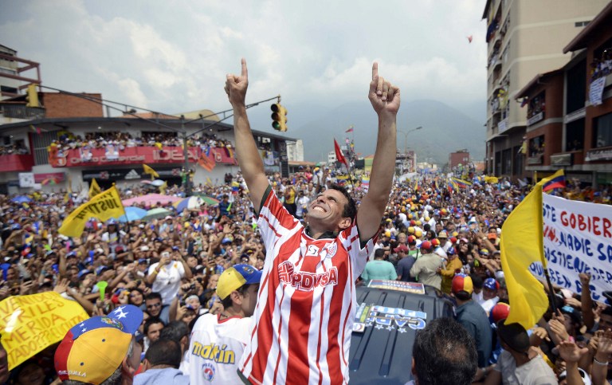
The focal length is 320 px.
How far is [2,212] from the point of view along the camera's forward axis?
1814 centimetres

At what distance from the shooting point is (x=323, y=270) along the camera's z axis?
1704mm

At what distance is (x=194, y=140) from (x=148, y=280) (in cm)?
3016

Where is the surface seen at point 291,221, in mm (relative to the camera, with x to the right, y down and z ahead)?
(-93, 186, 2025)

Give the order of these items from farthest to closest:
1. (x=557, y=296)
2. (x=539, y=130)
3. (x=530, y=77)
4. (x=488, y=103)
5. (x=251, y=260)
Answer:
(x=488, y=103)
(x=530, y=77)
(x=539, y=130)
(x=251, y=260)
(x=557, y=296)

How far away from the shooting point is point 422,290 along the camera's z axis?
13.8 feet

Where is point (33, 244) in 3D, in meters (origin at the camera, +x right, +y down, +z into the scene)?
(-7.99, 1.52, 9.41)

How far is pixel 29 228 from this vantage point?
37.4 feet

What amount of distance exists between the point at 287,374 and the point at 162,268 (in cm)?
492

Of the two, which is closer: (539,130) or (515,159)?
(539,130)

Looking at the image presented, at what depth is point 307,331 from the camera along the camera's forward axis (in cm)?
161

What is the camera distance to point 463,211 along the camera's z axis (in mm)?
15102

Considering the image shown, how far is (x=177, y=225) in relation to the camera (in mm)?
10508

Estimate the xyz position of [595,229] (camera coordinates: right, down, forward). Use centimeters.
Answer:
(309, 40, 344)

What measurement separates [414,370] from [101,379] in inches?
71.2

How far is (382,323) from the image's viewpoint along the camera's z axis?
3178mm

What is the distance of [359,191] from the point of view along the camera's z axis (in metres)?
18.1

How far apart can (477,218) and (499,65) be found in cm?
3320

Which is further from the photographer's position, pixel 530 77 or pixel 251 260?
pixel 530 77

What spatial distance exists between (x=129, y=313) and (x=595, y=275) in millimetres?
4569

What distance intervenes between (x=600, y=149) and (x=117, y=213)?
21703 millimetres

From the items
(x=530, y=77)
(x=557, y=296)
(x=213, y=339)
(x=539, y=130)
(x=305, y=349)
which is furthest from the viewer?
(x=530, y=77)

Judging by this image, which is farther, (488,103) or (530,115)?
(488,103)
